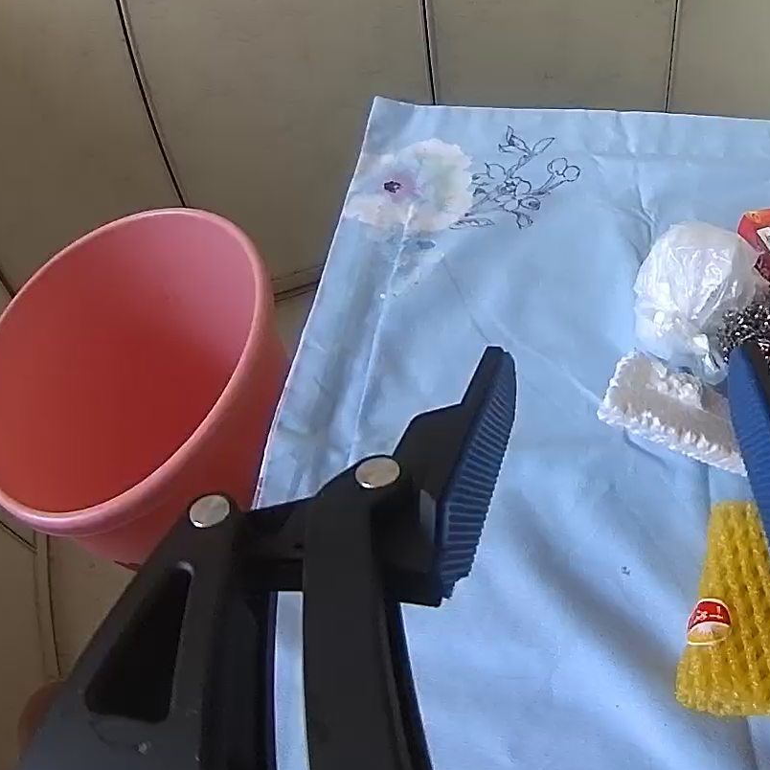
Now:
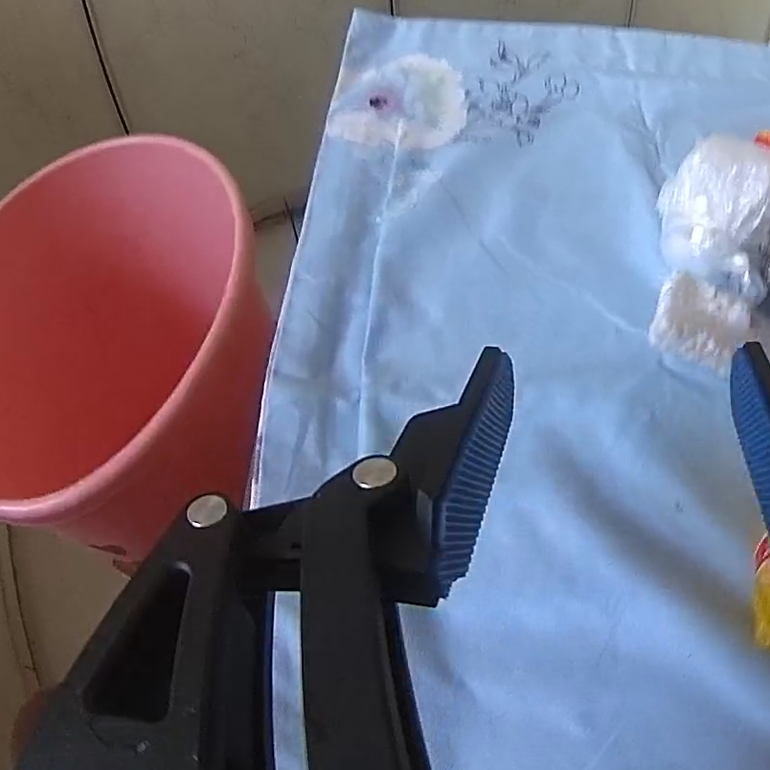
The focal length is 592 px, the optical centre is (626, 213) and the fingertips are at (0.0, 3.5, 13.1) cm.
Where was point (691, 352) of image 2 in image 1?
[639, 429]
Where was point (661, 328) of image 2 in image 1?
[606, 406]
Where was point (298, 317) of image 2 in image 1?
[303, 380]
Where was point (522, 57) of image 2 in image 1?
[529, 142]
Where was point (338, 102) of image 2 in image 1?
[356, 186]
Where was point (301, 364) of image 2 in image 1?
[302, 421]
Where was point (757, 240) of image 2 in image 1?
[715, 323]
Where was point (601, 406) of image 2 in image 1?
[565, 476]
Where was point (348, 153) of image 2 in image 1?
[361, 235]
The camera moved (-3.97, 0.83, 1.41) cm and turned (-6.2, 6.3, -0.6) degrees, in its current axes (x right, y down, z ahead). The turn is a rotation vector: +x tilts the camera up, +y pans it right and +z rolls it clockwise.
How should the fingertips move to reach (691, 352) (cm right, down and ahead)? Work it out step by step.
Match in image 1: (639, 429)
Lens distortion: small
With the camera's turn undone = (639, 429) rotated by (6.2, -6.3, 0.6) degrees = (572, 359)
Disparity in x = 572 - 691 = -119 px
Pixels from centre = 572 - 626 = -54 px
Depth = (focal length × move right - pixels from centre × move ahead) / disparity = (592 × (-3.97) - (-54) × 1.41) / (-119) = (-2350.24 - (-76.14)) / (-119) = -2274.1 / (-119) = 19.1 cm
Right of the camera ≈ 2.2 cm
Down from the camera ≈ 4.6 cm
Offset = (right, down, depth) - fingertips = (2.2, 4.6, 19.1) - (0.0, 3.5, 13.1) = (2.2, 1.1, 6.0) cm
Between the fingers? no
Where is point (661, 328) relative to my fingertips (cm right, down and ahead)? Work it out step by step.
Match in image 1: (606, 406)
Lens distortion: small
With the camera's turn undone = (606, 406) rotated by (6.2, -6.3, 0.6) degrees = (540, 338)
Disparity in x = 540 - 661 = -121 px
Pixels from centre = 540 - 626 = -86 px
Depth = (focal length × move right - pixels from centre × move ahead) / disparity = (592 × (-3.97) - (-86) × 1.41) / (-121) = (-2350.24 - (-121.26)) / (-121) = -2228.98 / (-121) = 18.4 cm
Right of the camera = (x - centre x) × depth / focal length = (661 - 626) × 18.4 / 592 = 1.1 cm
Down from the camera = (y - centre y) × depth / focal length = (328 - 213) × 18.4 / 592 = 3.6 cm
Offset = (right, down, depth) - fingertips = (1.1, 3.6, 18.4) - (0.0, 3.5, 13.1) = (1.1, 0.1, 5.3) cm
Between the fingers? no
